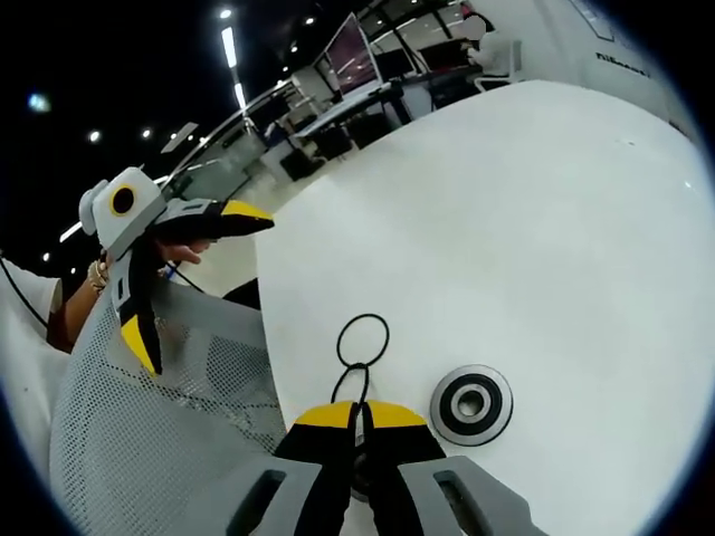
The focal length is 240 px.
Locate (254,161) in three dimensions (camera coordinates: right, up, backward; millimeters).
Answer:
(-2211, 2554, -4079)

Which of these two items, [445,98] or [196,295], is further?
[445,98]

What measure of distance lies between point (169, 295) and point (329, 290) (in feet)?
0.600

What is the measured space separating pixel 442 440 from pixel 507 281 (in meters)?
0.111

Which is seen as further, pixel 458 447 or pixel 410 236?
pixel 410 236

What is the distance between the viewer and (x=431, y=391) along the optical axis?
125 millimetres

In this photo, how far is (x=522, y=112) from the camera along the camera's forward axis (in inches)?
11.53

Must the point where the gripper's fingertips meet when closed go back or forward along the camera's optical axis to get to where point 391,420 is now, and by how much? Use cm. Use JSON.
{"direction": "back", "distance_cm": 4.4}

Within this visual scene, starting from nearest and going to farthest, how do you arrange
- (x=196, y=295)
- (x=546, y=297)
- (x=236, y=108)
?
(x=546, y=297), (x=196, y=295), (x=236, y=108)

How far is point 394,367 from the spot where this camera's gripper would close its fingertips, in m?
0.028

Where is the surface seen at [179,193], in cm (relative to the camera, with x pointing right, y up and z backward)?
(-385.0, 192.2, -365.5)

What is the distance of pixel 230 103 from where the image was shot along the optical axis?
3108 mm

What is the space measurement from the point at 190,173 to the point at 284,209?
5.132 m

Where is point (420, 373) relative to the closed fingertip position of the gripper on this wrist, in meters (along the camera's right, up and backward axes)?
(0.033, 0.007, -0.010)

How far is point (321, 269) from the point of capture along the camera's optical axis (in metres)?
0.253

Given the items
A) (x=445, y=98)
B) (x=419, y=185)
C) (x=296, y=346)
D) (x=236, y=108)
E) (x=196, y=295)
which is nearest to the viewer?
(x=296, y=346)

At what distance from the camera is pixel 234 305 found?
254mm

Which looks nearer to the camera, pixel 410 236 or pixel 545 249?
pixel 545 249

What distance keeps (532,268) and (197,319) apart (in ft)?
1.031

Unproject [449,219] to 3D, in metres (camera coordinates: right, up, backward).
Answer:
(0.084, 0.061, -0.206)

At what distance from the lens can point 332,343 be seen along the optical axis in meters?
0.183

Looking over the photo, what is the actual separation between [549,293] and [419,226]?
5.36 inches

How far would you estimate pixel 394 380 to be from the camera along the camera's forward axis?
0.461ft

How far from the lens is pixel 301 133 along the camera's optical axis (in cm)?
54.9

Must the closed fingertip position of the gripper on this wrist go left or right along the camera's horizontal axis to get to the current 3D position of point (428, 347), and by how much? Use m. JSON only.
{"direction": "right", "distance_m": 0.040}

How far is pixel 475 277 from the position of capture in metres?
0.157

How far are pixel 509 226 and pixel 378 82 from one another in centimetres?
52.2
